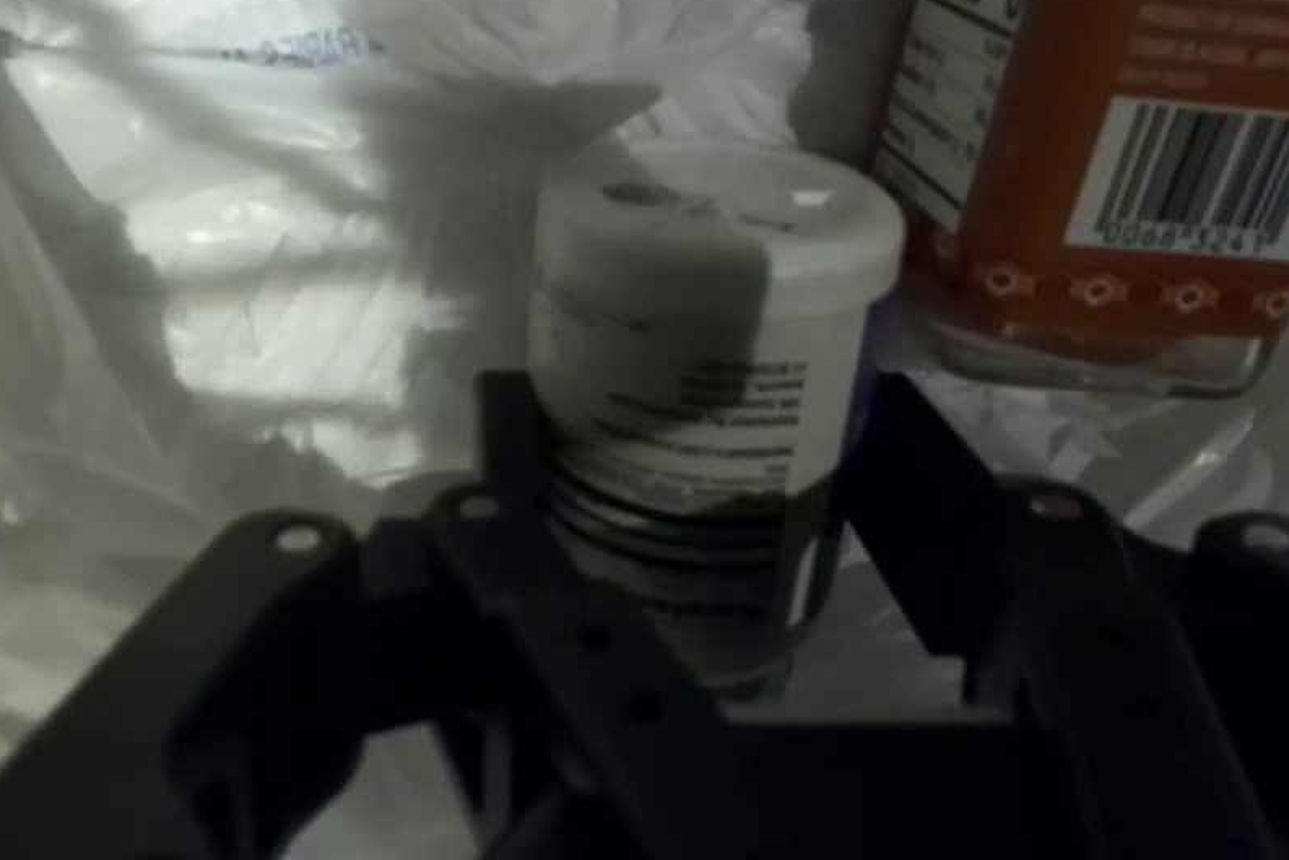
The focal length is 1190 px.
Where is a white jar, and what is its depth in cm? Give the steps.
Pixel: (714, 244)
Endpoints: (530, 372), (849, 436)
Apparent size = √((849 - 530)² + (436 - 372)²) = 325 px
Physical size ≈ 4.0 cm
Depth = focal length × physical size / apparent size = 1190 × 4.0 / 325 = 14.6 cm
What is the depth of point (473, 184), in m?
0.168
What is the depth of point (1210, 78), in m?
0.127
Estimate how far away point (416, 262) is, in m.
0.174
